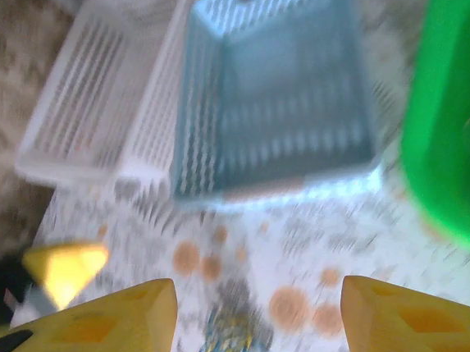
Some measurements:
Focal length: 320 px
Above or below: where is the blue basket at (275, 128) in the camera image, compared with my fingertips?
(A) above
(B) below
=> (A)
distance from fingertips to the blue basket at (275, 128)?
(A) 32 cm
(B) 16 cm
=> (A)
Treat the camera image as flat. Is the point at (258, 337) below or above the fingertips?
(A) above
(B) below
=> (B)
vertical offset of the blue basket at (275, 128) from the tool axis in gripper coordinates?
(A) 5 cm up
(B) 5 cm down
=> (B)
